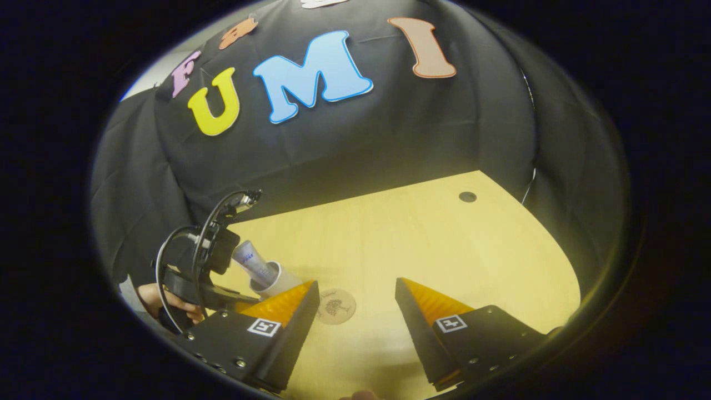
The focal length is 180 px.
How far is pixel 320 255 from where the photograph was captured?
0.422m

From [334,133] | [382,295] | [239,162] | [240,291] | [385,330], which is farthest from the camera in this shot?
[239,162]

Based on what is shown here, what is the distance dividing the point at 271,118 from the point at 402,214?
54.9cm

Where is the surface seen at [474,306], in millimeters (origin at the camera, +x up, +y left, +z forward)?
(-193, -198, 204)

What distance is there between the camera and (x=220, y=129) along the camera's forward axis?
1.641 ft

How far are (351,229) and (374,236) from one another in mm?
77

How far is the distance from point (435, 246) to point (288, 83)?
657 millimetres

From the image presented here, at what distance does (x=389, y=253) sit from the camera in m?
0.372

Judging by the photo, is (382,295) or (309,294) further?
(382,295)

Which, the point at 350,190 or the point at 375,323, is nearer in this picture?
the point at 375,323

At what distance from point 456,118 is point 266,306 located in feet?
2.101

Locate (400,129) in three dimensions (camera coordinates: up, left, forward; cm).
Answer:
(25.7, -13.3, 47.6)

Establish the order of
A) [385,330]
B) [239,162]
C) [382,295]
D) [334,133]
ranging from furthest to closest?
[239,162]
[334,133]
[382,295]
[385,330]

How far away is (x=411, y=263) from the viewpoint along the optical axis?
0.333 metres

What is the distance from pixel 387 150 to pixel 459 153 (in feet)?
0.826

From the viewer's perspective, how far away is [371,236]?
0.438m

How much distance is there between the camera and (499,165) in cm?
46.1

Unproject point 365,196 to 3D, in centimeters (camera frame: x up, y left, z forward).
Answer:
(3.4, -3.3, 61.2)

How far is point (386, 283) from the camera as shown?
306 millimetres

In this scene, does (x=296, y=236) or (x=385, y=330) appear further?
(x=296, y=236)

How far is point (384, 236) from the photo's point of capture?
426 millimetres

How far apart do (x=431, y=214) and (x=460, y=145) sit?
0.972ft

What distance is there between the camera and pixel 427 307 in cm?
9.1
